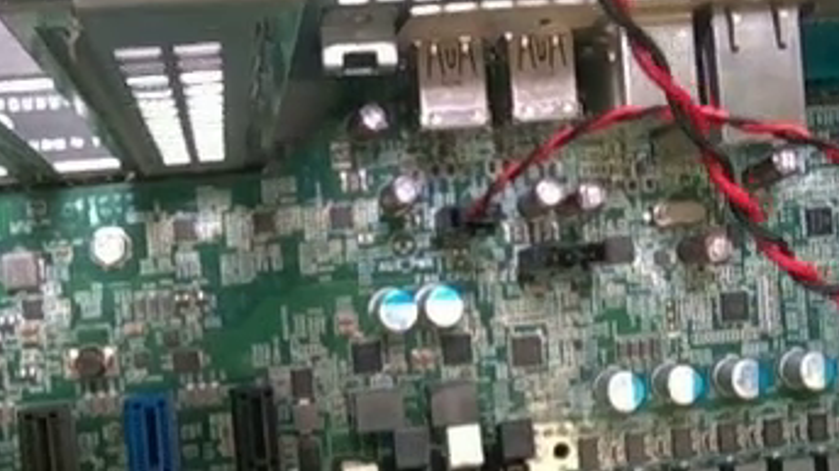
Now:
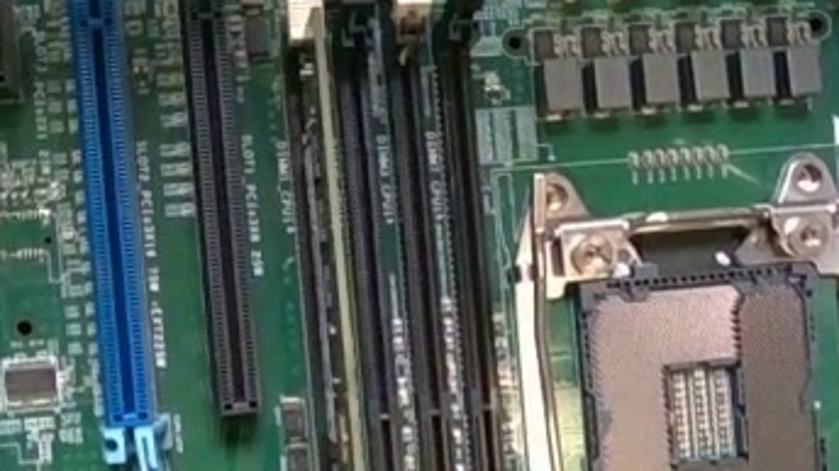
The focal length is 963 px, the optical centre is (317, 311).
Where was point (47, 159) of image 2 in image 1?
out of view
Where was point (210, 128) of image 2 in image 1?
out of view
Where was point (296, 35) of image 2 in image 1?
out of view
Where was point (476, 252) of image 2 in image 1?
out of view
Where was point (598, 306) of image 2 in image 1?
out of view
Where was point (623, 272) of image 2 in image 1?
out of view
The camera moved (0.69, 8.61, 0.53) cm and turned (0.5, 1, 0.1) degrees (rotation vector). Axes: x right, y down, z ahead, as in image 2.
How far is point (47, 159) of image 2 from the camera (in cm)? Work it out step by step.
Match in image 1: out of view, so can't triangulate
Depth by eye ≈ 18.7 cm
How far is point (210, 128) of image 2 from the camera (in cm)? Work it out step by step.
Match in image 1: out of view, so can't triangulate
Depth by eye ≈ 18.8 cm
